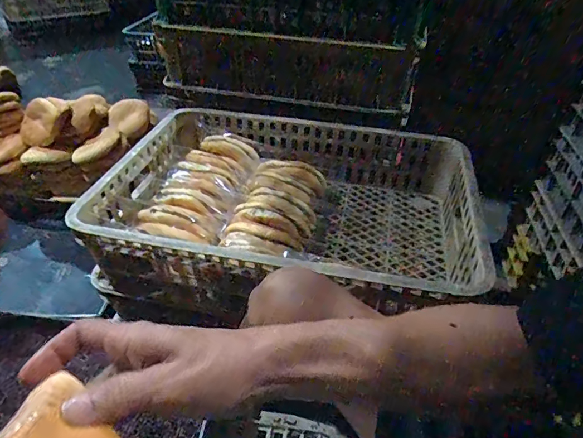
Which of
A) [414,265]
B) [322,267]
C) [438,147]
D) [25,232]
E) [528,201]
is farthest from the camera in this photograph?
[25,232]

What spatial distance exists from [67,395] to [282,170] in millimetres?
608

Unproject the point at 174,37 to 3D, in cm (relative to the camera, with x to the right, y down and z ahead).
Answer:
(-26.7, -41.6, 94.0)

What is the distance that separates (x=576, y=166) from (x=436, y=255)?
1.272 ft

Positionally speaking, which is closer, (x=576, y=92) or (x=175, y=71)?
(x=576, y=92)

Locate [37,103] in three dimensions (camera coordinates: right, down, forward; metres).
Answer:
(-0.697, -0.317, 1.129)

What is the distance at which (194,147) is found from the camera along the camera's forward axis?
87.5 cm

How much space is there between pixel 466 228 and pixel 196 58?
0.705 metres

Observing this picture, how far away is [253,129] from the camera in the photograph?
34.45 inches

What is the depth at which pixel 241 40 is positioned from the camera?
0.882m

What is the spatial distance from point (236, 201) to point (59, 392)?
1.770 feet

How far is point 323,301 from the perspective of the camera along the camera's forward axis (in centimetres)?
45.8

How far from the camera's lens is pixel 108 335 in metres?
0.262

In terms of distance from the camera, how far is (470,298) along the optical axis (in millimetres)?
505

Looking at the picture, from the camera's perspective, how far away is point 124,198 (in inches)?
28.18

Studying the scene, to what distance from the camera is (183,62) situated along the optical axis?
975 mm

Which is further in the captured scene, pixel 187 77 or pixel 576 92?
pixel 187 77

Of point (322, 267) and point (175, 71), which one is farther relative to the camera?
point (175, 71)

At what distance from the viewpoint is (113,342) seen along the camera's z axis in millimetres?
260

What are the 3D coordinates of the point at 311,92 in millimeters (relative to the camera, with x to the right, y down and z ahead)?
(45, -277, 905)

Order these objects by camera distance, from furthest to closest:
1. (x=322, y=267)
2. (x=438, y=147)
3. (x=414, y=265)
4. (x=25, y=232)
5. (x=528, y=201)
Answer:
(x=25, y=232) > (x=528, y=201) > (x=438, y=147) > (x=414, y=265) > (x=322, y=267)

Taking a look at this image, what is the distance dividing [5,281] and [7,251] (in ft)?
0.258

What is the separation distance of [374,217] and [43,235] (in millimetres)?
880
